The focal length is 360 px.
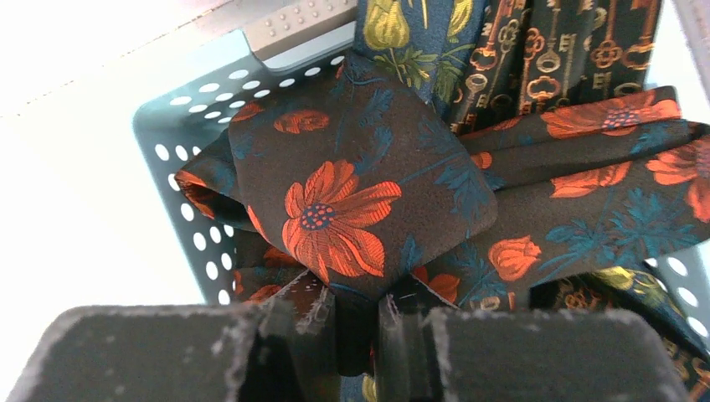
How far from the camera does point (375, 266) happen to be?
92 mm

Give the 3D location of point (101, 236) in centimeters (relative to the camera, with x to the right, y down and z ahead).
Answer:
(-17.5, 2.4, 24.4)

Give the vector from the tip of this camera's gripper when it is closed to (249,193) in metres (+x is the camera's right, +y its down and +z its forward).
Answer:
(-0.035, -0.020, -0.030)

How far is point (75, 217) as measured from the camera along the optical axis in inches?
9.57

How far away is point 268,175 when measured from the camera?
0.387 ft

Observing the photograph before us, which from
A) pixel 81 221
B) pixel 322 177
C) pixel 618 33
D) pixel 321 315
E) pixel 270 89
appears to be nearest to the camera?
pixel 321 315

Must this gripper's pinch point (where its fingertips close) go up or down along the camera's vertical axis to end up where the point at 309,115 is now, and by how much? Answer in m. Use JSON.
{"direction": "up", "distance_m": 0.048}

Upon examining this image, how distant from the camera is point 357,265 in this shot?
0.302 feet

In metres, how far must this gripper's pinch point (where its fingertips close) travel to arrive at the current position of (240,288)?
0.063

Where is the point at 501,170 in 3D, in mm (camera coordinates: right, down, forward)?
(58, -13, 146)

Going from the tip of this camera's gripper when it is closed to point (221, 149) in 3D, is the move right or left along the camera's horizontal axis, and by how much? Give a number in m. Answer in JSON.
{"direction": "left", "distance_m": 0.056}

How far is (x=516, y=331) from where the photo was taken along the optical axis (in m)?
0.033

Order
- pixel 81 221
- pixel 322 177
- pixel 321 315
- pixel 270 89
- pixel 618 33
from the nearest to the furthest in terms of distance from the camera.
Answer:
pixel 321 315 < pixel 322 177 < pixel 618 33 < pixel 270 89 < pixel 81 221

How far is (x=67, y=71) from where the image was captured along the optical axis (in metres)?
0.234

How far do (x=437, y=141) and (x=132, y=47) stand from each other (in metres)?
0.225

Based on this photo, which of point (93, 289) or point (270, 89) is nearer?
point (270, 89)

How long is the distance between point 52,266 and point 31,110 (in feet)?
0.349

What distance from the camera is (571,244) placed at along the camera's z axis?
5.51 inches

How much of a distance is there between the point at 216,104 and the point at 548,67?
0.471 ft

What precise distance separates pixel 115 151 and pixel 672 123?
300mm

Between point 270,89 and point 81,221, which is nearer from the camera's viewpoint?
point 270,89

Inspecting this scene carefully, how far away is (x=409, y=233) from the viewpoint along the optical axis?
0.099m

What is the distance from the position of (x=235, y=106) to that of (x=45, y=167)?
168 mm

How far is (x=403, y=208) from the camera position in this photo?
0.102 meters

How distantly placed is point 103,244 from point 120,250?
12 millimetres

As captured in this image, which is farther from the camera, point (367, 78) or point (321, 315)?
point (367, 78)

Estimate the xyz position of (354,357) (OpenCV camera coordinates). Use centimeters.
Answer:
(-0.1, 4.1, 9.6)
